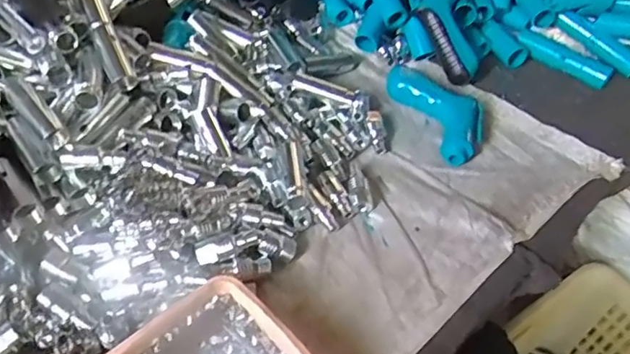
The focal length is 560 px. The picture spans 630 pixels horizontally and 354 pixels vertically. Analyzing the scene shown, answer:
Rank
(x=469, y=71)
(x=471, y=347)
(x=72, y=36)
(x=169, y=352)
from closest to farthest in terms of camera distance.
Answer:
(x=169, y=352), (x=72, y=36), (x=471, y=347), (x=469, y=71)

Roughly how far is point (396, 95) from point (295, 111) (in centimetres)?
12.8

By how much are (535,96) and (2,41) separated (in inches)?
24.06

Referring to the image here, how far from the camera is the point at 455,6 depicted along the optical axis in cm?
69.0

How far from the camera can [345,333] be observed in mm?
465

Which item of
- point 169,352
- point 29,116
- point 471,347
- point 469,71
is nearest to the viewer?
point 169,352

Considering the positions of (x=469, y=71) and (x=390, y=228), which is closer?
(x=390, y=228)

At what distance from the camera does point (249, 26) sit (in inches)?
28.35

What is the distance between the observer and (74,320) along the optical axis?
437mm

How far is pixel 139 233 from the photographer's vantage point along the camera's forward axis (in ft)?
1.573

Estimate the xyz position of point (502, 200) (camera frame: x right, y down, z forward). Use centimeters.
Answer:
(19.3, 2.4, 57.5)

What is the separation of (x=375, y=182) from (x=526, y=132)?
0.655 feet

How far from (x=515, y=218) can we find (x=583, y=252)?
498 mm

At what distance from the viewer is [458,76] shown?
2.220 feet

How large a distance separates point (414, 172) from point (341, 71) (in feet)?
0.548

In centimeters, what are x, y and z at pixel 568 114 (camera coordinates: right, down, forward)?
(32.8, -8.0, 72.1)

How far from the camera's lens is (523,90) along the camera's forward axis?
712mm

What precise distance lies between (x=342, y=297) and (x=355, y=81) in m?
0.318

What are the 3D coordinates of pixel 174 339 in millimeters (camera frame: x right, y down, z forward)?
(-107, 125, 437)

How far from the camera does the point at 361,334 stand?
18.33 inches

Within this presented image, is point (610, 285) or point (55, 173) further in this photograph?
point (610, 285)

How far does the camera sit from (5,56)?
0.533 meters

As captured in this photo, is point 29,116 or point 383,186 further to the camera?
point 383,186
